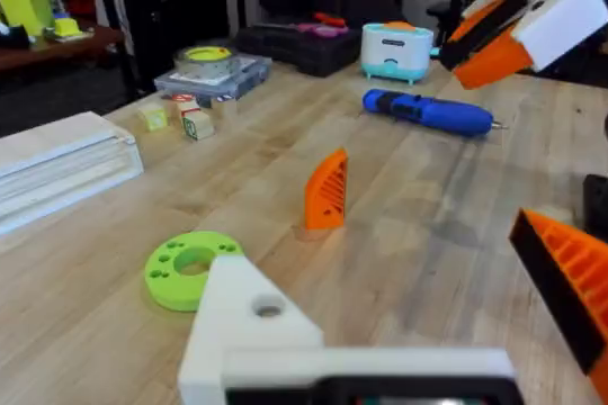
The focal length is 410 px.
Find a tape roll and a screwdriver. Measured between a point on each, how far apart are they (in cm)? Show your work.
Tape roll: pixel (204, 62), depth ≈ 69.1 cm
Screwdriver: pixel (462, 118), depth ≈ 60.8 cm
Difference in the image plane ≈ 42.2 cm
Depth difference = 69.1 - 60.8 = 8.3 cm
Straight-line distance = √(difference in the image plane² + depth difference²) = √(42.2² + 8.3²) = 43.0 cm
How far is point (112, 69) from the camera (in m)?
3.334
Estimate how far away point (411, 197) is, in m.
0.499
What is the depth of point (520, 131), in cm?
65.0
